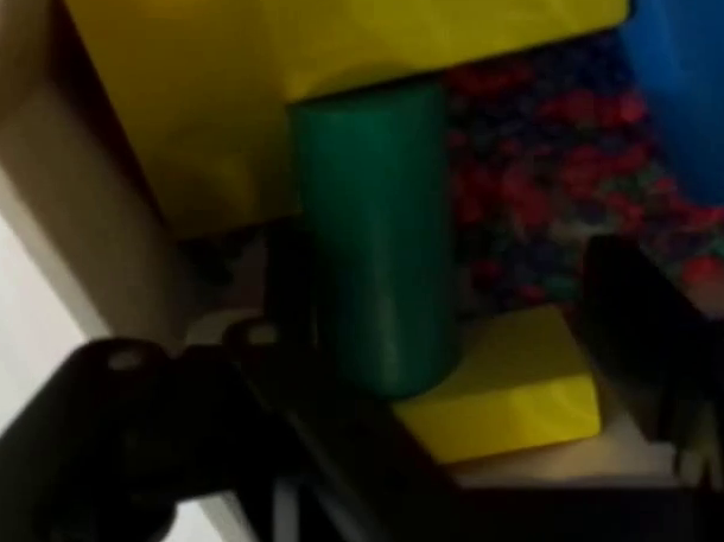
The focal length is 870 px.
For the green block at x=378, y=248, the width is 2.6 centimetres.
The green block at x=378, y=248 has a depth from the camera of 15.9 centimetres.
